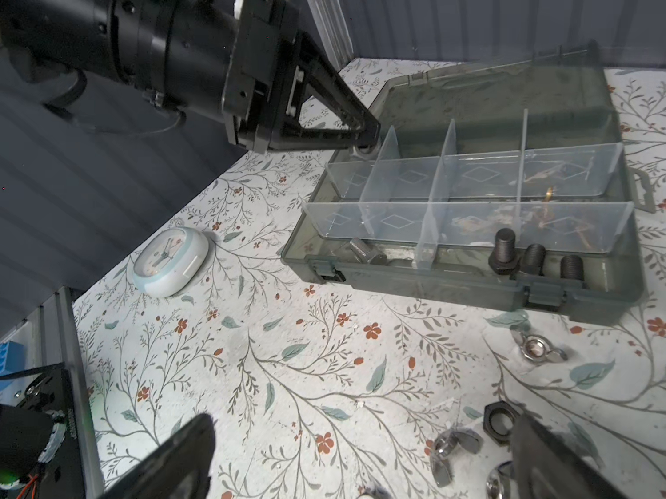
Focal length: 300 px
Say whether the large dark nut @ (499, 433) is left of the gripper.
nope

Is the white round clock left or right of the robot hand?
left

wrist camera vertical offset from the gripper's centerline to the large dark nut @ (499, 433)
down: 99 millimetres

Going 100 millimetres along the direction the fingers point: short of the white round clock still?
yep

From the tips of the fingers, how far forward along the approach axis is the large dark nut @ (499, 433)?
about 70 millimetres

